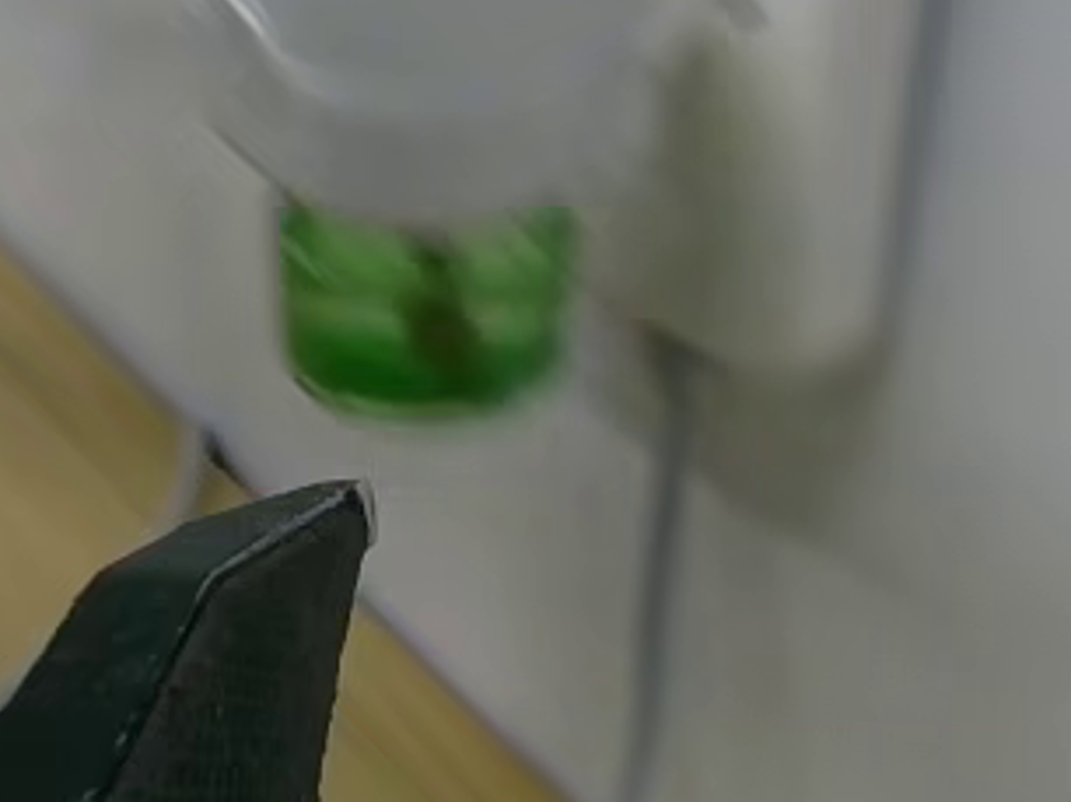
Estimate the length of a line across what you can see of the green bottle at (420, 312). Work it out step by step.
Real size ≈ 4.3 cm
Opposite edges: (286, 309), (569, 317)
Size in the image = √((569 − 286)² + (317 − 309)²) = 283 px
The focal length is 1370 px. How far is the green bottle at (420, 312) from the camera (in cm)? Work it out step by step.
Distance from the camera = focal length × real size ÷ size in the image = 1370 × 4.3 ÷ 283 = 20.8 cm
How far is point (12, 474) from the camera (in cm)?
43.8
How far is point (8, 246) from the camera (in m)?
0.538
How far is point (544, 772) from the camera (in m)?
0.356
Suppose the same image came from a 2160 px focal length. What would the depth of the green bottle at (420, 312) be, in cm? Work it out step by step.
Distance from the camera = focal length × real size ÷ size in the image = 2160 × 4.3 ÷ 283 = 32.8 cm
